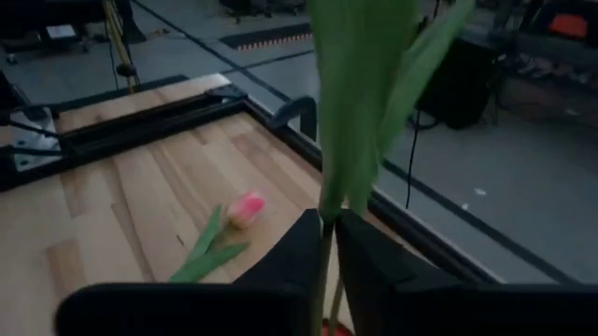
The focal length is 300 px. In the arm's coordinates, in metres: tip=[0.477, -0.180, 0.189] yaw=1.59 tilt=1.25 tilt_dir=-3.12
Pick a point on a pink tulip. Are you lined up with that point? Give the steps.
Pink tulip: pixel (246, 206)
Spot straight below the gripper: below the image
Gap right in the image ≈ -0.074 m
Gap up in the image ≈ 0.166 m
Image right, in the arm's axes = (cos(yaw), sin(yaw)) = (cos(1.59), sin(1.59)) = (-0.019, 1.000)
Image up, in the arm's axes = (-sin(yaw), cos(yaw)) = (-1.000, -0.019)
Move = gap right · image right + gap up · image up = -0.074 · (-0.019, 1.000) + 0.166 · (-1.000, -0.019) = (-0.165, -0.077) m
Goal = tip + move = (0.477, -0.180) + (-0.165, -0.077) = (0.312, -0.257) m
Length of the move = √((-0.165)² + (-0.077)²) = 0.182 m
Lined up (within 0.02 m)? 0.182 ≥ 0.02, so no
